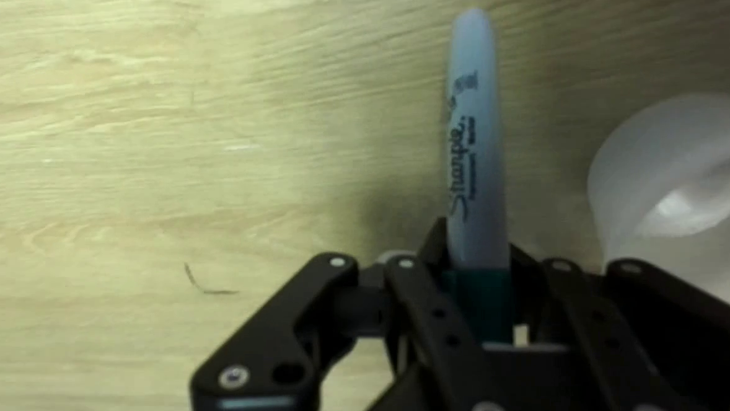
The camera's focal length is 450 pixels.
(1) Depth estimate for the green-capped Sharpie located at x=475, y=147, please. Roughly is fine.
Solution: 6 in
(2) What's the depth to the point at x=660, y=25? Roughly is fine.
Solution: 8 in
(3) How distant is the green-capped Sharpie located at x=475, y=147 from the point at x=184, y=61? Roughly is fine.
Solution: 6 in
(4) Which has more distance from the camera: the point at x=184, y=61 or the point at x=441, y=367?
Solution: the point at x=184, y=61
(5) please estimate depth for the point at x=417, y=136
Roughly is fine.
Solution: 9 in
